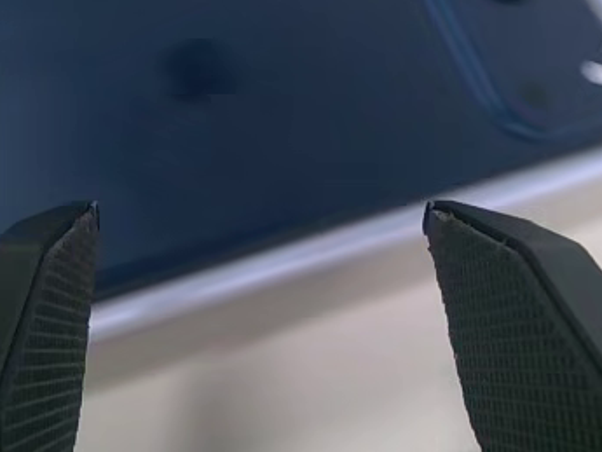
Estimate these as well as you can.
Please compare the surface at (562,61) and the surface at (72,224) and say which is nearer to the camera. Reply in plain English. -> Of the surface at (562,61) and the surface at (72,224), the shallower in depth is the surface at (72,224).
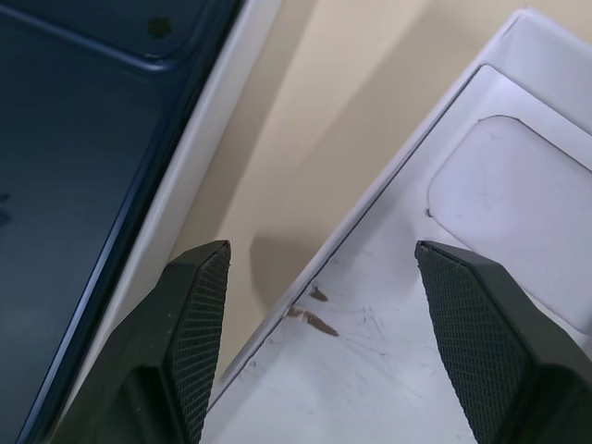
Please compare the surface at (37,306) and the surface at (201,212) and say which is nearer to the camera. Reply in plain English. -> Of the surface at (37,306) and the surface at (201,212), the shallower in depth is the surface at (37,306).
